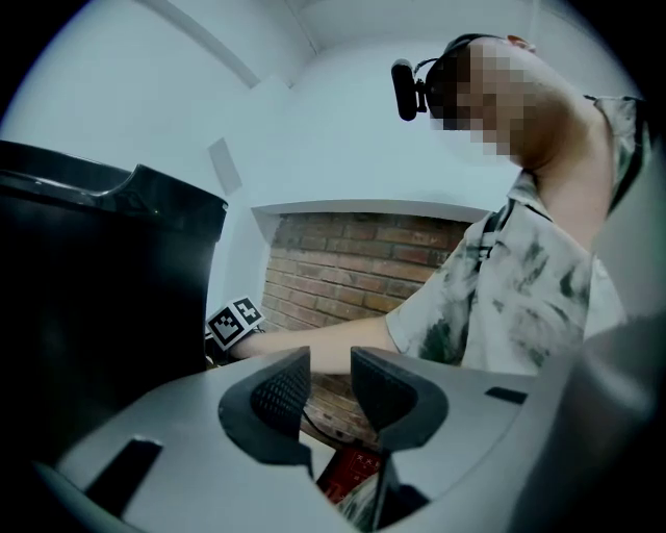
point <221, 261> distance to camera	57.3 cm
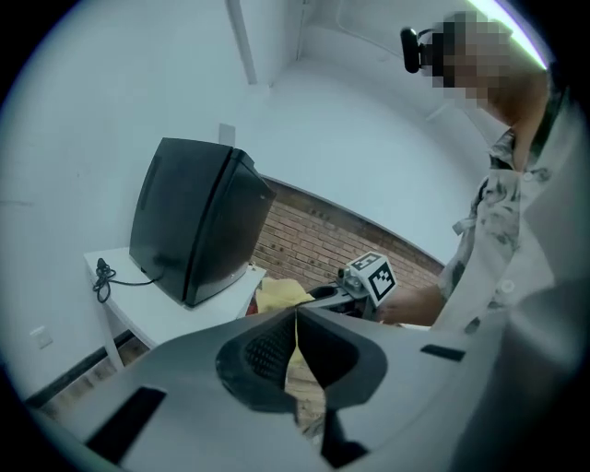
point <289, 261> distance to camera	127.6 cm
